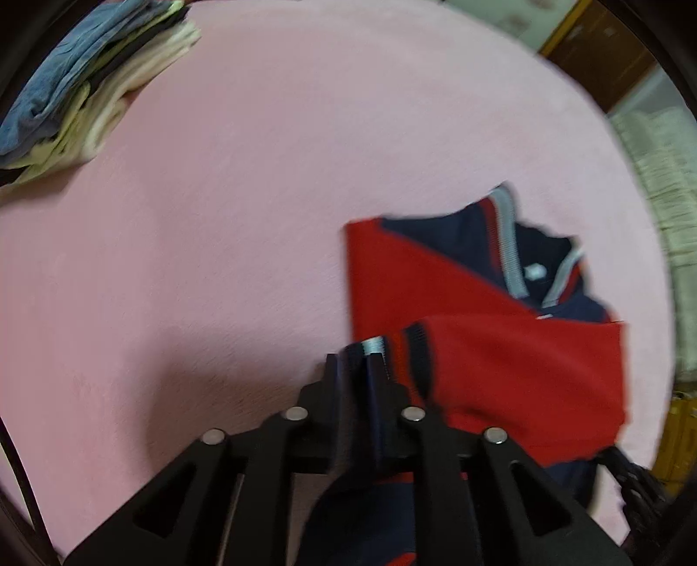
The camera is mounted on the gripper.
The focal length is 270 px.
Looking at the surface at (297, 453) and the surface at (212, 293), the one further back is the surface at (212, 293).
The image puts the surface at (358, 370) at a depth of 11.8 centimeters.
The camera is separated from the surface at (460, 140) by 18.8 centimeters.
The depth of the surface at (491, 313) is 13.3 centimeters.
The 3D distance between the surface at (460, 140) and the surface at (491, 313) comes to 15.4 centimeters.
